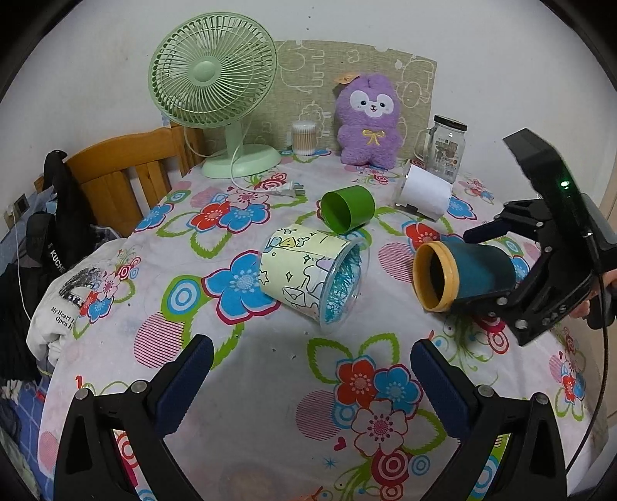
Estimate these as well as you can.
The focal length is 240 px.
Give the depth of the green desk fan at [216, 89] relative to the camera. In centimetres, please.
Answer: 26.2 centimetres
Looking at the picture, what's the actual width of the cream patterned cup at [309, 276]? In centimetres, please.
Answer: 6.1 centimetres
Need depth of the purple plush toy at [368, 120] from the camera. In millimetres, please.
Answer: 392 millimetres
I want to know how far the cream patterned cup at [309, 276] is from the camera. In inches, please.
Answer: 6.2 inches
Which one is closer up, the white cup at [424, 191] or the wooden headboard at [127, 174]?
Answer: The white cup
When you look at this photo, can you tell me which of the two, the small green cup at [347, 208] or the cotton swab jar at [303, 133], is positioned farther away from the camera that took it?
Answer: The cotton swab jar
